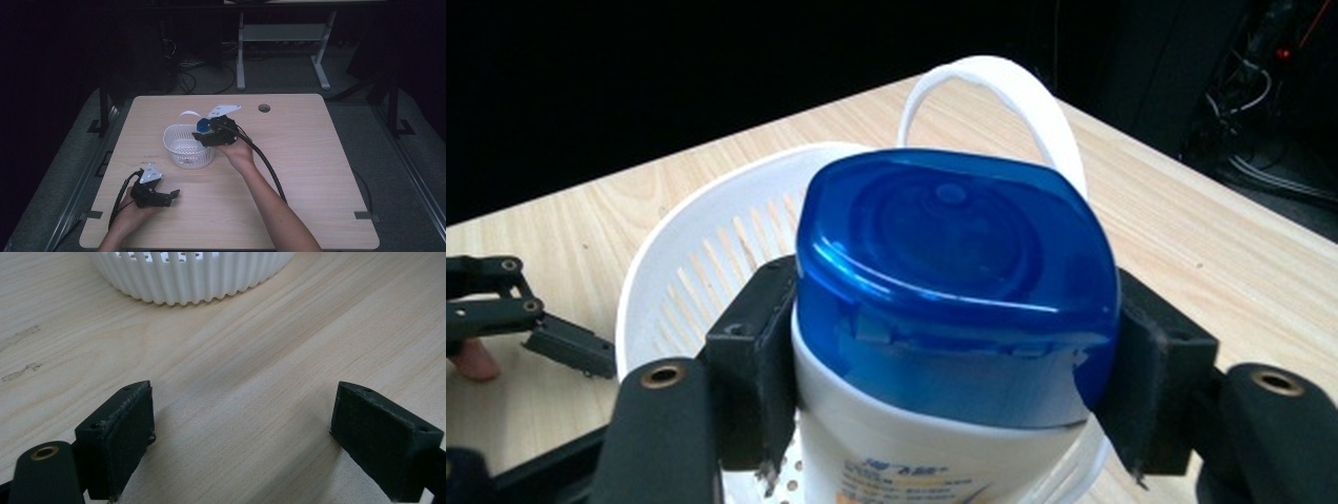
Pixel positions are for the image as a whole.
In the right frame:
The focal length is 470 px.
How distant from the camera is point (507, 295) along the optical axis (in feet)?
0.707

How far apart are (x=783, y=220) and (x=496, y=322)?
0.441 ft

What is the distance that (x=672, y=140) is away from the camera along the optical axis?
2.421 ft

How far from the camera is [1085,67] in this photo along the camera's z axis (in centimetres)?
122.7

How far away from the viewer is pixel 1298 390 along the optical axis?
0.198 ft

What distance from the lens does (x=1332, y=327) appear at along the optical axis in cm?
24.9

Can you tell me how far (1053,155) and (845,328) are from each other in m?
0.064

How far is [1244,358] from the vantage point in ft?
0.778

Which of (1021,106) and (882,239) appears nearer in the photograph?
(882,239)

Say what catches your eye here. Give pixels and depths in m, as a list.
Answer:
- white basket (685, 262): 0.172 m
- white bottle (920, 447): 0.071 m
- blue cap (952, 286): 0.061 m

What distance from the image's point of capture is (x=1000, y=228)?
69 mm

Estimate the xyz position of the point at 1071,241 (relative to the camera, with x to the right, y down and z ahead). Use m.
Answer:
(0.027, -0.002, 0.070)

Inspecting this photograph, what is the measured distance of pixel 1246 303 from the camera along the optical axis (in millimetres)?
261

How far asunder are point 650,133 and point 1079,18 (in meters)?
1.048

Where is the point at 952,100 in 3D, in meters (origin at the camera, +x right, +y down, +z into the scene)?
(0.056, -0.141, 0.431)

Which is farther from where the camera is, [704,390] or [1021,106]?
[1021,106]

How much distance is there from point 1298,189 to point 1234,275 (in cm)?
140.3

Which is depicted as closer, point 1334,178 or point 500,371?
point 500,371
